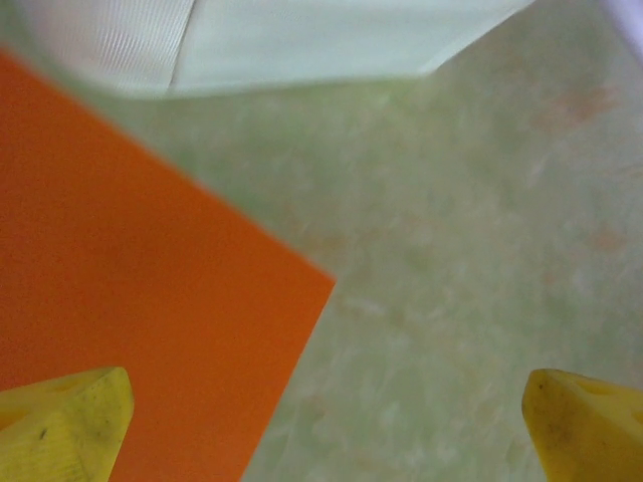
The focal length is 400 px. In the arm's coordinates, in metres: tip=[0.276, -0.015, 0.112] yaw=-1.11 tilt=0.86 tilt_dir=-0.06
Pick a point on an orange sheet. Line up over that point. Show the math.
Orange sheet: at (131, 270)
Going straight down, the gripper lands at: (216, 343)
Error right in the picture ≈ -0.039 m
Error up in the picture ≈ 0.030 m
Picture right, in the arm's axes = (cos(yaw), sin(yaw)) = (cos(-1.11), sin(-1.11)) = (0.445, -0.896)
Picture up, in the arm's axes = (-sin(yaw), cos(yaw)) = (0.896, 0.445)
Move = error right × picture right + error up × picture up = -0.039 × (0.445, -0.896) + 0.030 × (0.896, 0.445) = (0.010, 0.048) m
New position = tip + move = (0.276, -0.015) + (0.010, 0.048) = (0.286, 0.033) m
Distance to move = √(0.010² + 0.048²) = 0.049 m
Lined up to begin with (within 0.02 m)? 0.049 ≥ 0.02, so no
